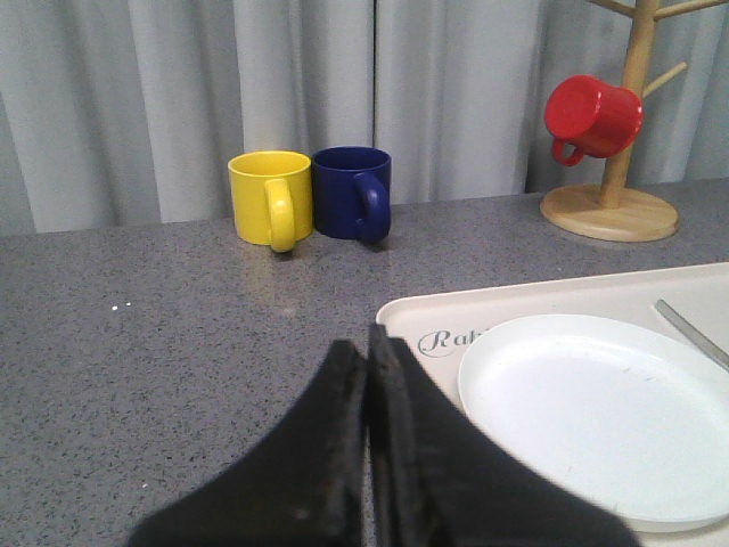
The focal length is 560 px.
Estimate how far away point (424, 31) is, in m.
0.626
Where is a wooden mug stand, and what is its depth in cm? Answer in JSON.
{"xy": [608, 211], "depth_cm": 64.8}
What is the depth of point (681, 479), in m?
0.322
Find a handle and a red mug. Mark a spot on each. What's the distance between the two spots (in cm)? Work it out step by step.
Handle: at (277, 187), depth ≈ 55.9 cm
Red mug: at (590, 114), depth ≈ 53.6 cm
Offset in the image plane ≈ 31.0 cm
Depth offset = 55.9 - 53.6 = 2.3 cm
Straight-line distance = √(offset in the image plane² + depth offset²) = √(31.0² + 2.3²) = 31.1 cm
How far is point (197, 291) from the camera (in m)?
0.520
